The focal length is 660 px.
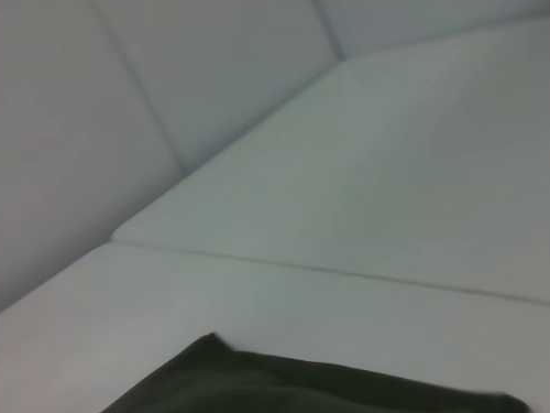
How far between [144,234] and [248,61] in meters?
0.368

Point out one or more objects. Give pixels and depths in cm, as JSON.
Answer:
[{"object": "shirt", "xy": [289, 405], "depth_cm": 44.6}]

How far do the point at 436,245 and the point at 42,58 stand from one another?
1.938ft

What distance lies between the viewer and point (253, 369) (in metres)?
0.500

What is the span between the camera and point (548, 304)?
43.4cm

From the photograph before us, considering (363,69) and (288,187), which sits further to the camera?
(363,69)

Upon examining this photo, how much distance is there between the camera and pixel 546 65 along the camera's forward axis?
789 millimetres

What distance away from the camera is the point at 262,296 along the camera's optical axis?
1.940ft

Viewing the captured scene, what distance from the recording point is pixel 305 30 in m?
1.136

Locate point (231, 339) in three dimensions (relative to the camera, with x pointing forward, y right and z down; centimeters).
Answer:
(54.9, -3.6, 10.9)

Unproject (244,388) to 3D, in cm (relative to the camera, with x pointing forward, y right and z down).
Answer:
(48.3, -2.2, 13.0)

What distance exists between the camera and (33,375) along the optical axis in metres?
0.636

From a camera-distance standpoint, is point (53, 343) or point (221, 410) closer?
point (221, 410)

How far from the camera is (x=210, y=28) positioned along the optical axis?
1.028m

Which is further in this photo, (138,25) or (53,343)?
(138,25)

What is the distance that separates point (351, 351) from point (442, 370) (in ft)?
0.239

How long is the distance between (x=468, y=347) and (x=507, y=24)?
0.681m

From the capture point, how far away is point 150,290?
2.309 feet
